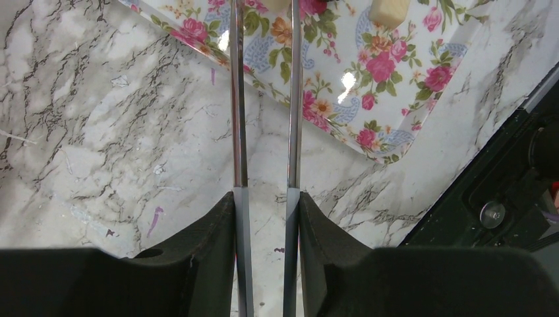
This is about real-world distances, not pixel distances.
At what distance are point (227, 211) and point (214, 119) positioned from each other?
0.404 feet

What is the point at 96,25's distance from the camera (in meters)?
0.195

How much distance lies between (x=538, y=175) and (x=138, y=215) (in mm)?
376

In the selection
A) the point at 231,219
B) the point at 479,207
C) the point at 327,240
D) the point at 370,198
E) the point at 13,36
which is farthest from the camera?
the point at 479,207

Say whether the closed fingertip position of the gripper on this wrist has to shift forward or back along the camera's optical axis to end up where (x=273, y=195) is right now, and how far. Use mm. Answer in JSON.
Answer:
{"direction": "forward", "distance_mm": 93}

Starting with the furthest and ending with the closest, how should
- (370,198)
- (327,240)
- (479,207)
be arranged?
(479,207)
(370,198)
(327,240)

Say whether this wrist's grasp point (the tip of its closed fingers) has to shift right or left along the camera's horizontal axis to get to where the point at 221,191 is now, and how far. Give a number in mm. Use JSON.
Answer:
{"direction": "left", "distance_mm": 42}

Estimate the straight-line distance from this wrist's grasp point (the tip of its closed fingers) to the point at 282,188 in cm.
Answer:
9.4

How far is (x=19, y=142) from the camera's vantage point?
196mm

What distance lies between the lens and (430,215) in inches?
11.09

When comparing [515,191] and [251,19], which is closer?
[251,19]

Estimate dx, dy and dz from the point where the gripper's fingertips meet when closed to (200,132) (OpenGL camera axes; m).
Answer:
(-0.056, 0.042, -0.072)

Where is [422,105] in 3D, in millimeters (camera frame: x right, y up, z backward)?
(121, 49, -247)

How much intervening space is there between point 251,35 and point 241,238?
157mm

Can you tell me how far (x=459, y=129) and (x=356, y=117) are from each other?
0.358 feet

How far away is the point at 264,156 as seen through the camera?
0.771ft

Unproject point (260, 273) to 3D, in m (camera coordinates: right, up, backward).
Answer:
(-0.019, -0.099, -0.251)

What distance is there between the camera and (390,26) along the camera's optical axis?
0.232m

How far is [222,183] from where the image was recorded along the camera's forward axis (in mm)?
231

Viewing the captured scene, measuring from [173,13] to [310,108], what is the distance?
0.122 metres

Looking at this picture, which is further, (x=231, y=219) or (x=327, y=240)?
(x=231, y=219)

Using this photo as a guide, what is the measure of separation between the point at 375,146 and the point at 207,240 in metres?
0.200

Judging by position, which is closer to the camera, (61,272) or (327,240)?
(61,272)

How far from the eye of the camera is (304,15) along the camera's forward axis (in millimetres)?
220

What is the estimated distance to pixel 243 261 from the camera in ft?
0.407

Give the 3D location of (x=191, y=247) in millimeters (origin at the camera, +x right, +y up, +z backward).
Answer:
(-25, -24, -79)

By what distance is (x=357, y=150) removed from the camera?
0.234 metres
